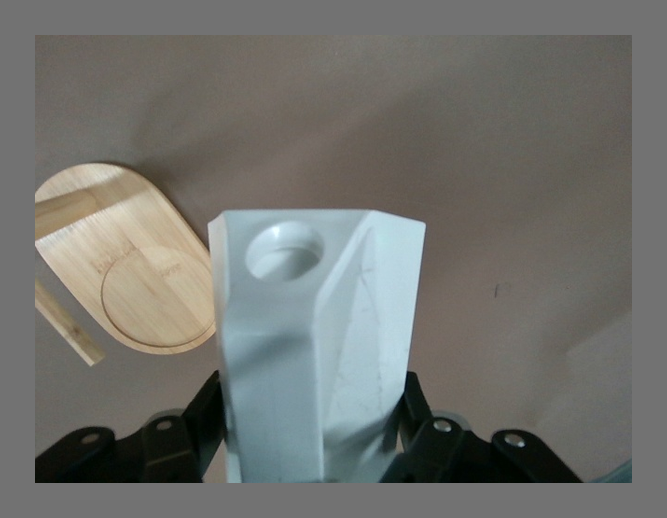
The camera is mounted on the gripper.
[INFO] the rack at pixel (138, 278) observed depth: 37.7 cm
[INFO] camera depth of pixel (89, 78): 32.1 cm
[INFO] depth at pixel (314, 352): 10.1 cm
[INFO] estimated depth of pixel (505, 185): 44.9 cm
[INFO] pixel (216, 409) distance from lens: 13.2 cm
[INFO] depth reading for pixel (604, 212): 49.8 cm
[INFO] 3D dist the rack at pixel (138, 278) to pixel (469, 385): 47.5 cm
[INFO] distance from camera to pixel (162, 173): 35.9 cm
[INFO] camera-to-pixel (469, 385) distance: 54.6 cm
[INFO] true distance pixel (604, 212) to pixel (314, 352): 55.6 cm
